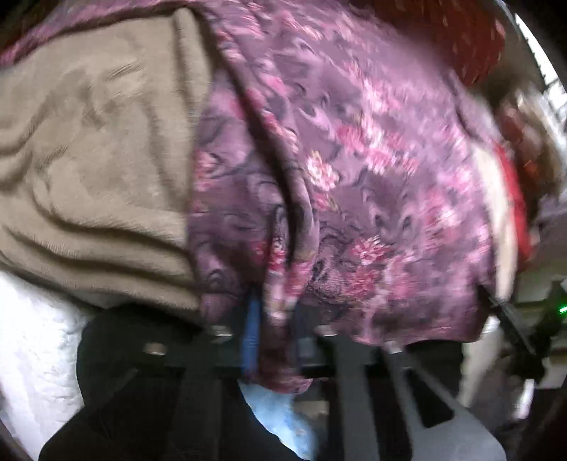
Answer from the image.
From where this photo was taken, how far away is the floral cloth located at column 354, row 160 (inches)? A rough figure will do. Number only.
5

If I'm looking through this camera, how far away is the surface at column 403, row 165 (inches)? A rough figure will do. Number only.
6

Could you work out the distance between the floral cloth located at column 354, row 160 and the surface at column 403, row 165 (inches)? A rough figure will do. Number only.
2

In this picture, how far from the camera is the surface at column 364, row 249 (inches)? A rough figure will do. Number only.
5

